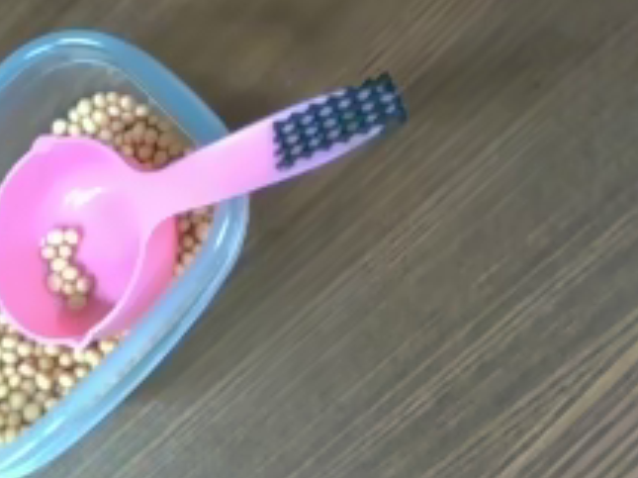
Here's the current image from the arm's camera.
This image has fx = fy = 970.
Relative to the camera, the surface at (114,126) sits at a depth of 14.5 in.
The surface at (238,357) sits 14.9 in from the camera.
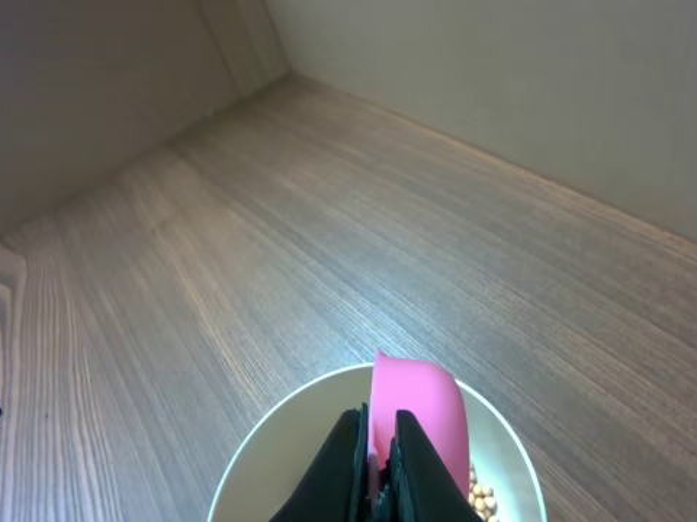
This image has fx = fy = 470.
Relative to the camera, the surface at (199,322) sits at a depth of 19.9 in.
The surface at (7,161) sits 29.7 in from the camera.
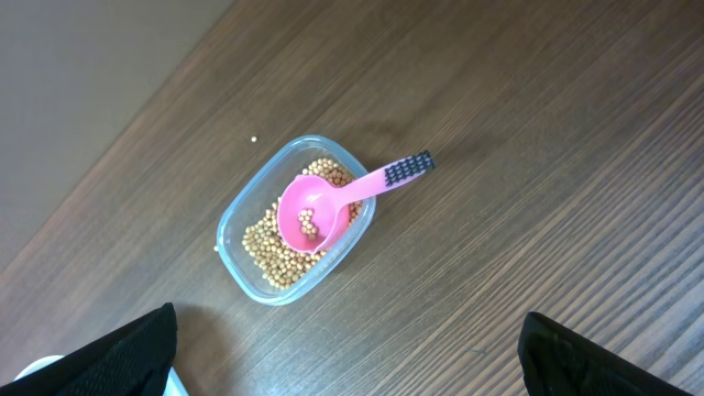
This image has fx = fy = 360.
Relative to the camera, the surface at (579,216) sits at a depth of 12.6 in.
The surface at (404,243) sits 14.4 in from the camera.
